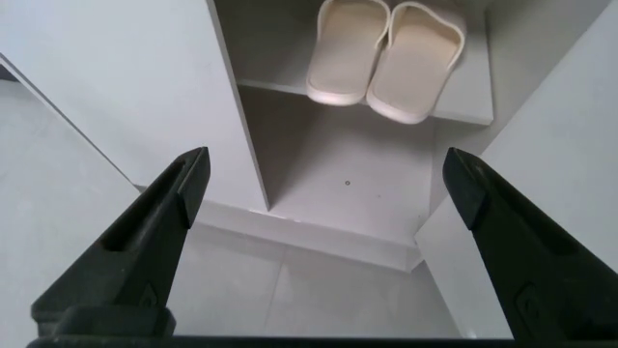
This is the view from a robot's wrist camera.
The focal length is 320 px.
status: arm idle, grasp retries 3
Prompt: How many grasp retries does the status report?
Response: The status reports 3 grasp retries.

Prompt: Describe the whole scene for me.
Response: A white cabinet stands on a pale tiled floor, with its right side open and a flat white panel on the left. A pair of pale shoes or slippers sits on a shelf, and the space below it is empty. Two black gripper fingers reach in from the sides.

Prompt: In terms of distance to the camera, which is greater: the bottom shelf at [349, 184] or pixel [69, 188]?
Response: Pixel [69, 188]

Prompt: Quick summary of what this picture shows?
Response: A wrist camera view of a partly open white cabinet with a pair of pale footwear on a shelf.

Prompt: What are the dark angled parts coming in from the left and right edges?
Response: Gripper fingers

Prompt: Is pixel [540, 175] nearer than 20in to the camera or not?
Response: Yes

